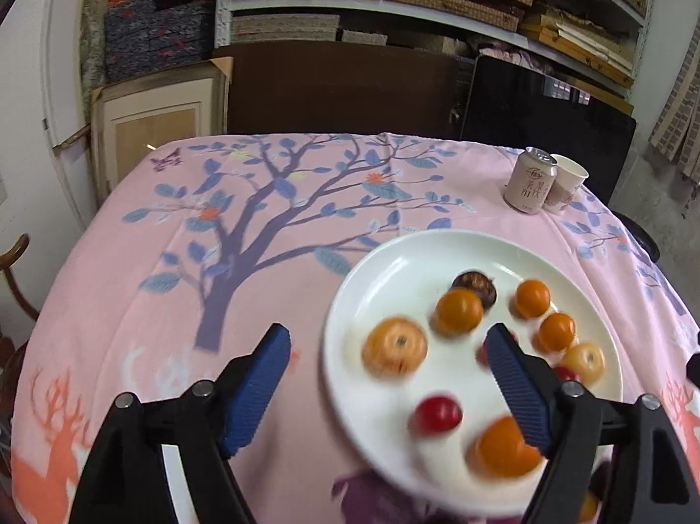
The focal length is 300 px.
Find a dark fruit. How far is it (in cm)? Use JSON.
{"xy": [481, 282], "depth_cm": 25.7}
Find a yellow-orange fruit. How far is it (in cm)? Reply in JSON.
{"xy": [458, 311], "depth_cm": 22.2}
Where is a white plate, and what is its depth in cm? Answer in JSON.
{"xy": [416, 265], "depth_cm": 27.4}
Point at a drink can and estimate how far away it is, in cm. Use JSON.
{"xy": [531, 177], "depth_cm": 39.0}
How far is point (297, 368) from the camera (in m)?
0.202
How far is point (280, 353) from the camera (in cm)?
10.5
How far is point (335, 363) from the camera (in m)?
0.176
